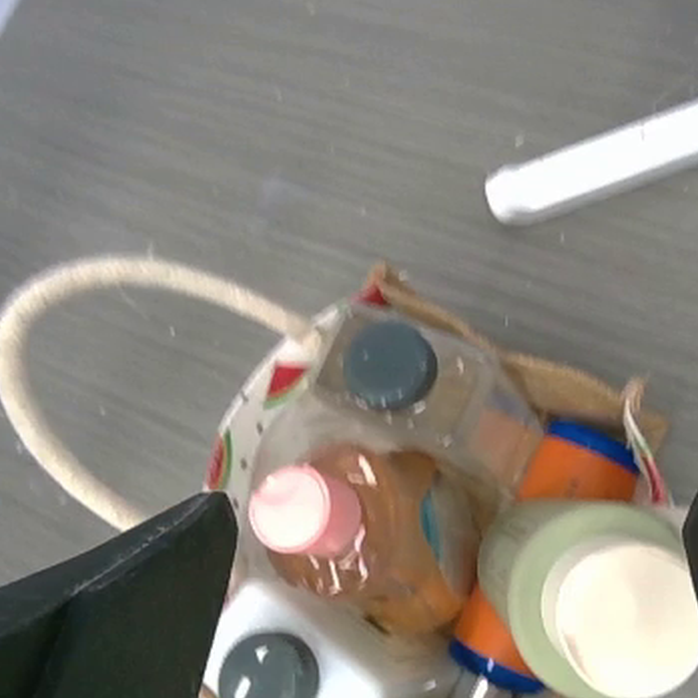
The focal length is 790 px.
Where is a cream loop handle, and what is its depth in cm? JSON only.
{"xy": [19, 408], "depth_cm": 27.1}
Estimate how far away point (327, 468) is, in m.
0.31
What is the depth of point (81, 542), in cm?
52.0
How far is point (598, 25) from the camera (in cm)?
51.7
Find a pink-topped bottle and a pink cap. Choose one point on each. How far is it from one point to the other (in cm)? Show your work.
Pink-topped bottle: pixel (356, 524), depth ~ 29.3 cm
Pink cap: pixel (303, 510), depth ~ 26.9 cm
Gap across the image ~ 1.6 cm
Depth gap = 29.3 - 26.9 = 2.4 cm
Straight-line distance = sqrt(gap across the image**2 + depth gap**2) = sqrt(1.6**2 + 2.4**2) = 2.9 cm
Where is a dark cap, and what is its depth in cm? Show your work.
Location: (267, 690)
Opposite edges: (219, 681), (317, 681)
Apparent span = 317 - 219 = 98 px
Real span ~ 3.6 cm
Depth = focal length * real span / apparent span = 790 * 3.6 / 98 = 29.0 cm
